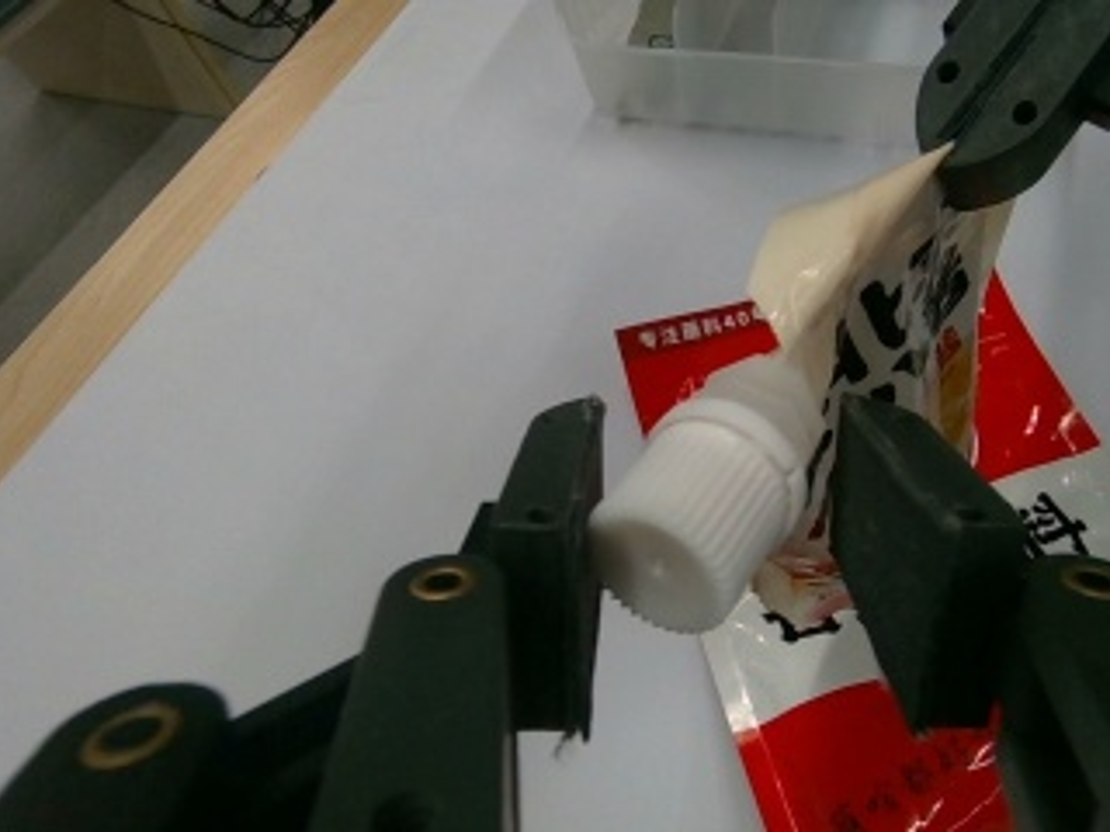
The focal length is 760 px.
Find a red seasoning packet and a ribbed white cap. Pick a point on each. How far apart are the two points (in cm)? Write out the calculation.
Red seasoning packet: pixel (844, 771), depth ≈ 21.2 cm
Ribbed white cap: pixel (695, 518), depth ≈ 8.4 cm
Difference in the image plane ≈ 10.3 cm
Depth difference = 21.2 − 8.4 = 12.8 cm
Distance = √(difference in the image plane² + depth difference²) = √(10.3² + 12.8²) = 16.4 cm
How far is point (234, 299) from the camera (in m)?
0.38
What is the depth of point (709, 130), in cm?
39.1
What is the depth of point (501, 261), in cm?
36.4
